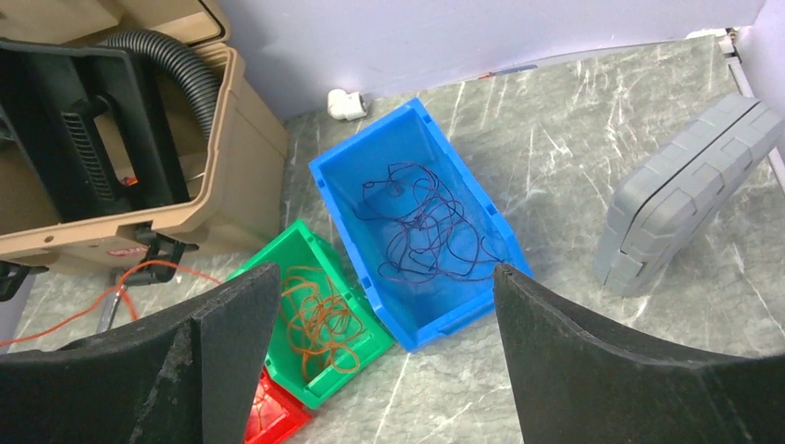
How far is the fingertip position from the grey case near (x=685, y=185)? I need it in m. About 0.23 m.
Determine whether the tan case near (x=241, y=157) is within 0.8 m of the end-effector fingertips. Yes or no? Yes
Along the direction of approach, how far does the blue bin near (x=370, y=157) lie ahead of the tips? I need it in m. Roughly 0.30 m ahead of the tips.
